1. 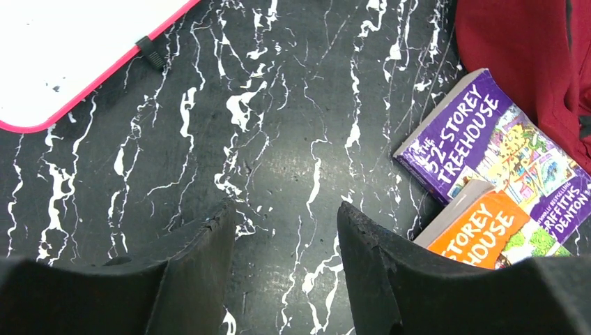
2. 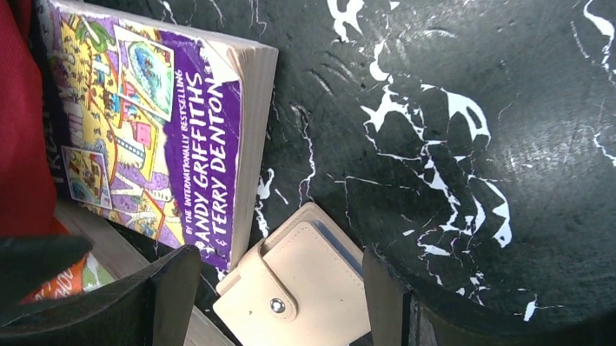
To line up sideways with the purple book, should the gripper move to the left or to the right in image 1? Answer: right
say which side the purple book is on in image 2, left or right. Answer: left
